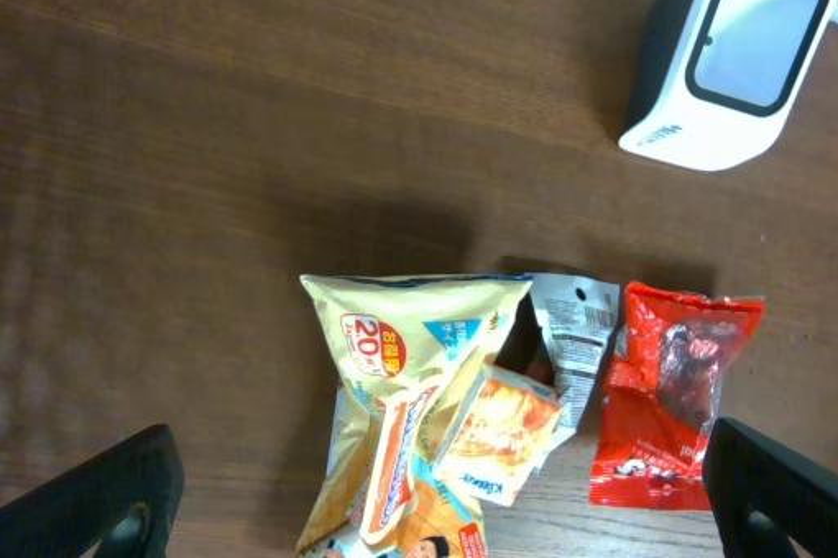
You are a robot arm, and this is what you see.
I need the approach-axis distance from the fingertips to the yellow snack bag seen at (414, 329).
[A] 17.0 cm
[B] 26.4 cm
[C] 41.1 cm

A

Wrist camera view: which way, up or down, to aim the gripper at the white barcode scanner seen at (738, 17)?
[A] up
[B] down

A

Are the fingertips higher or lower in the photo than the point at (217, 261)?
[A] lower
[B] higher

A

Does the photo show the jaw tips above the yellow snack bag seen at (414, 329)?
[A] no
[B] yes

A

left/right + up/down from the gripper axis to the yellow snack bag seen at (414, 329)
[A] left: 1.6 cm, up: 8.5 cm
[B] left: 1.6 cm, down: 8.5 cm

B

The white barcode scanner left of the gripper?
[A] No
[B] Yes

A

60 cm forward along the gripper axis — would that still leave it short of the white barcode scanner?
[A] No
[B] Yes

A

